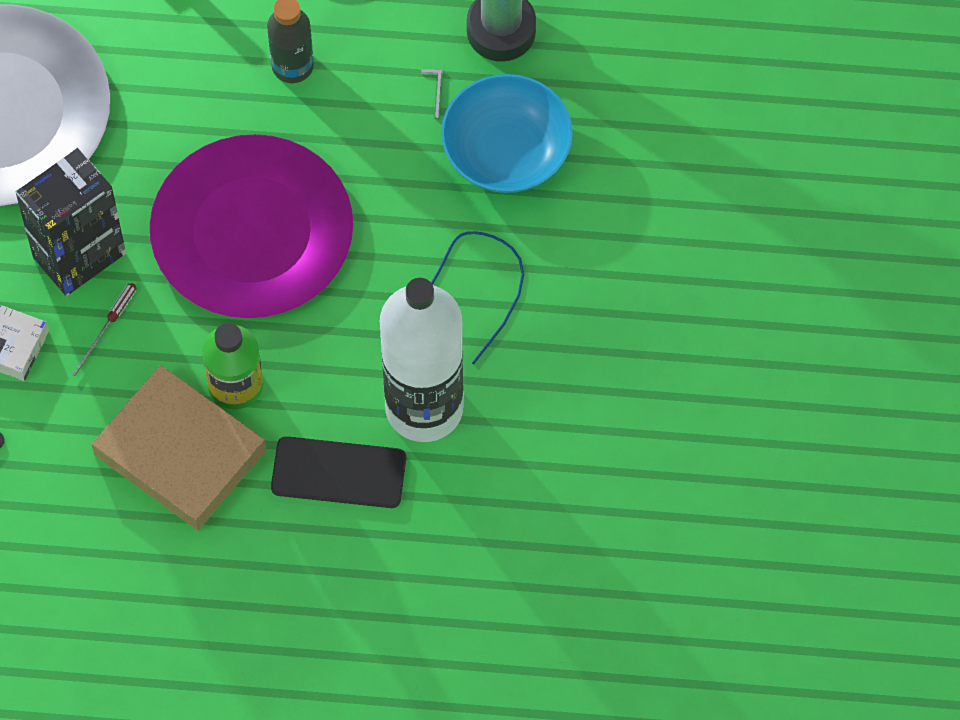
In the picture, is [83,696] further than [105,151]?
No

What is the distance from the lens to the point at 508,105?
4.236 meters

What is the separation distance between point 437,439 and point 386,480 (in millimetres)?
77

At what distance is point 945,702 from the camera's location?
12.978ft

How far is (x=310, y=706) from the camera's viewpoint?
395.5cm

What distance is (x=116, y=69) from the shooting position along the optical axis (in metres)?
4.267

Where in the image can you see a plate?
(251, 226)

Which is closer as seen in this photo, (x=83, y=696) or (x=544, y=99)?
(x=83, y=696)

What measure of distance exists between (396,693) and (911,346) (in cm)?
71.1

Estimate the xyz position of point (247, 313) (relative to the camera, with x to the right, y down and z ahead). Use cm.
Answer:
(-26.3, -5.3, 412.6)

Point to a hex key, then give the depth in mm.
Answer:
[438, 89], 4250 mm

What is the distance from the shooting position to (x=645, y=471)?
4064 mm

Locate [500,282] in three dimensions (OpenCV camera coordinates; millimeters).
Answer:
(23, -88, 4157)

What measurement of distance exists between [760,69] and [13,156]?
2.875 ft

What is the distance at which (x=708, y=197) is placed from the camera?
420.0 centimetres

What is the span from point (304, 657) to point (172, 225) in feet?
1.779

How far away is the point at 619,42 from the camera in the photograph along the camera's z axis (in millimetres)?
4281

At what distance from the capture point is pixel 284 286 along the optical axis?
4144 mm
